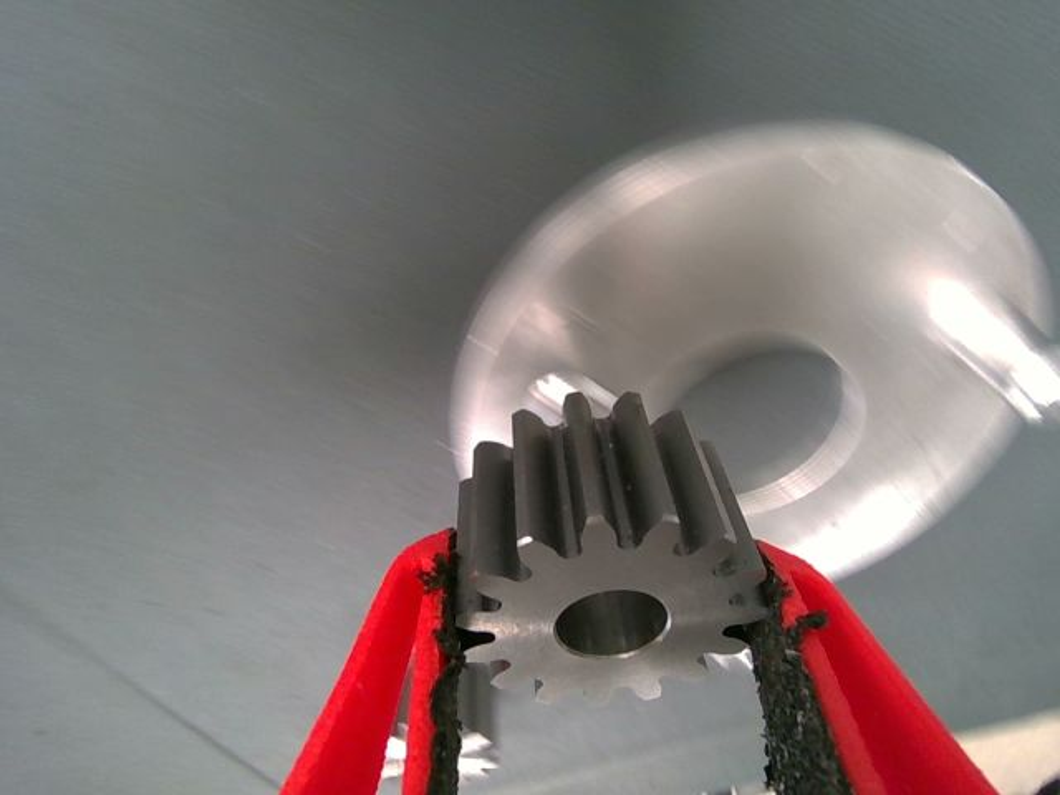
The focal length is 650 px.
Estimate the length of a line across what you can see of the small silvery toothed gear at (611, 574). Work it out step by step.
Physical size ~ 4.0 cm
Edge pixels: (611, 416), (611, 694)
Size in pixels = 694 - 416 = 278 px
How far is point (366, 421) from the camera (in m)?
0.148
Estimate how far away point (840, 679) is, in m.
0.068
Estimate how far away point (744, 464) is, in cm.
16.7
